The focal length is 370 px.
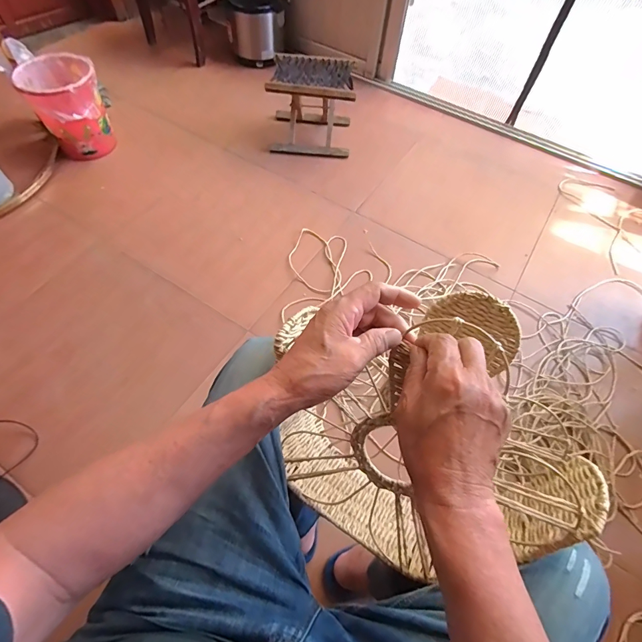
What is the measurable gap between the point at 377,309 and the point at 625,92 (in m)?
1.635

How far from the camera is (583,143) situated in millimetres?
1495

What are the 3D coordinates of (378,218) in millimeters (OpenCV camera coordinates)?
(200, -354, 1289)

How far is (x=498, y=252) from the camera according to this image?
1.232 m

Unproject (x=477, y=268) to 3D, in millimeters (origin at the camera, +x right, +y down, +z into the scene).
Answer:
(503, -168, 1193)

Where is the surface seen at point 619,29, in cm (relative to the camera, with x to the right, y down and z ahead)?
(99.7, -97.3, 123.8)

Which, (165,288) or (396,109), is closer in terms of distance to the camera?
(165,288)

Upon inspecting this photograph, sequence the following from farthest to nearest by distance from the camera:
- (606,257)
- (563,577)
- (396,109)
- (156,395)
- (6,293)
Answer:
(396,109)
(606,257)
(6,293)
(156,395)
(563,577)

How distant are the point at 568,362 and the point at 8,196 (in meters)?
1.810

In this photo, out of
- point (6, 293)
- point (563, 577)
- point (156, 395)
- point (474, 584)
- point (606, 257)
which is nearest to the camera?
point (474, 584)

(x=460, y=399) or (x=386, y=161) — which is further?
(x=386, y=161)

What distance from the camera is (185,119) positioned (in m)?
1.475

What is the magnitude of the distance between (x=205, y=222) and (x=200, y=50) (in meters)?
1.052

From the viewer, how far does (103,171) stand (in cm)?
131.7

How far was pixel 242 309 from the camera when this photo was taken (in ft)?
3.538

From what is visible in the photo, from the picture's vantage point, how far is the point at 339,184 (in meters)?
1.377

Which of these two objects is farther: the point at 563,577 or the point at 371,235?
the point at 371,235

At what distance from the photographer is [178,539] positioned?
41.4 cm

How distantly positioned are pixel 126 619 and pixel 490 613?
361 millimetres

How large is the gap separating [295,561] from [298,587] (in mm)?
24

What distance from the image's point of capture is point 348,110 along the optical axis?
155.4 cm

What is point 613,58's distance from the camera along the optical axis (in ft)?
4.256

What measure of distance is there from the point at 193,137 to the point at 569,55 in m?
1.414
